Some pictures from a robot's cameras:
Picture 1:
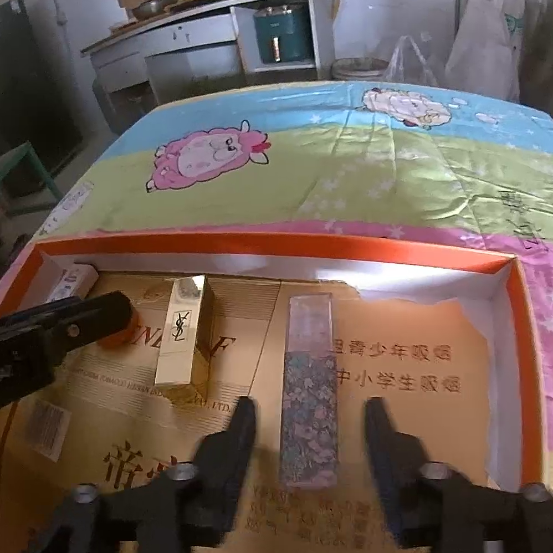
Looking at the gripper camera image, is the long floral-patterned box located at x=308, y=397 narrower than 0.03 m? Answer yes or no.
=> yes
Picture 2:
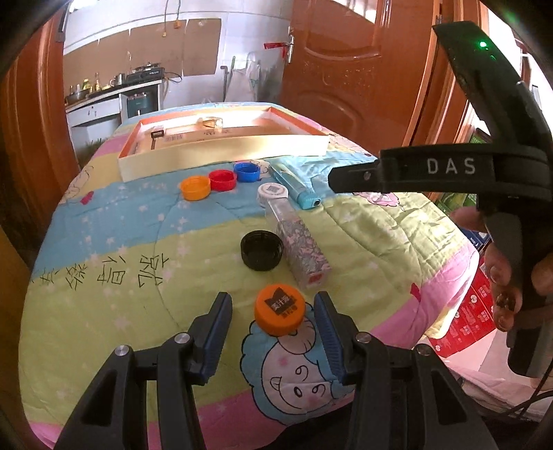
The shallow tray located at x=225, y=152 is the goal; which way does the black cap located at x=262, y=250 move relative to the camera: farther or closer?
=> farther
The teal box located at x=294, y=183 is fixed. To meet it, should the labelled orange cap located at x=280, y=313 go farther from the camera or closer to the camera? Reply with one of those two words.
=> farther
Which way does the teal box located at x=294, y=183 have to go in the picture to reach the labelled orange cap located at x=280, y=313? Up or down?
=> down
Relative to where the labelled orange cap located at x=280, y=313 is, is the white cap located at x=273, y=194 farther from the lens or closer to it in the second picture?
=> farther
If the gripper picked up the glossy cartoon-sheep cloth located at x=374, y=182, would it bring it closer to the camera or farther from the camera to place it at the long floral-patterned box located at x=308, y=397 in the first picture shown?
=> closer
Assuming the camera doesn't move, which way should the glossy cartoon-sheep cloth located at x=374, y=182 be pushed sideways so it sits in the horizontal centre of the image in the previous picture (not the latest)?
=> left
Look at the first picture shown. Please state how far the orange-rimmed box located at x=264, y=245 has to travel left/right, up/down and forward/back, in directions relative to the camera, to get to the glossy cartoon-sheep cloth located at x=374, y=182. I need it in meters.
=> 0.065 m to the right / 0.058 m up / 0.061 m forward
